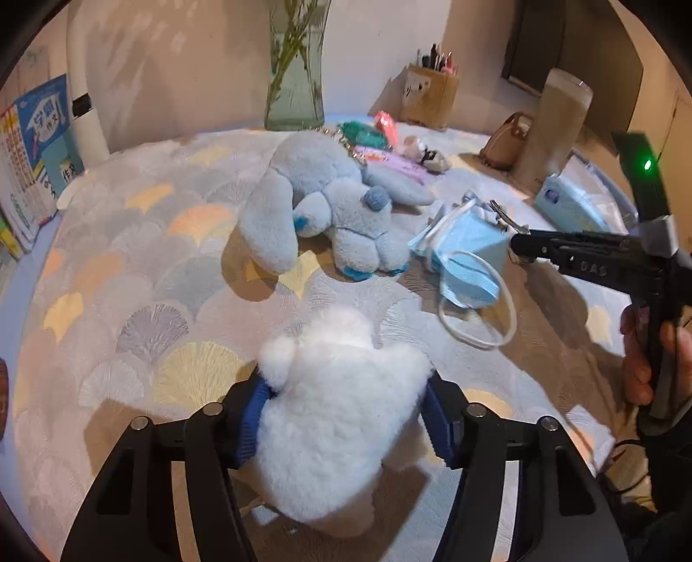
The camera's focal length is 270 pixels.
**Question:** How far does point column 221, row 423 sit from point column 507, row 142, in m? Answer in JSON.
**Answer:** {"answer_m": 0.434}

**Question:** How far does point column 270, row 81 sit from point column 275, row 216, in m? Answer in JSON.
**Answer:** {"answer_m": 0.288}

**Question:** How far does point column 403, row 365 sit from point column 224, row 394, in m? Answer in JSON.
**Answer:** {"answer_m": 0.085}

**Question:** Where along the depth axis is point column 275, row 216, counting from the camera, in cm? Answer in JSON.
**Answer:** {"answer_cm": 14.0}

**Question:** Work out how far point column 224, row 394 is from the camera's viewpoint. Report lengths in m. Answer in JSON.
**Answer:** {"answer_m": 0.113}

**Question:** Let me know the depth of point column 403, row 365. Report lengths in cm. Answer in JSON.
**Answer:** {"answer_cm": 10.1}

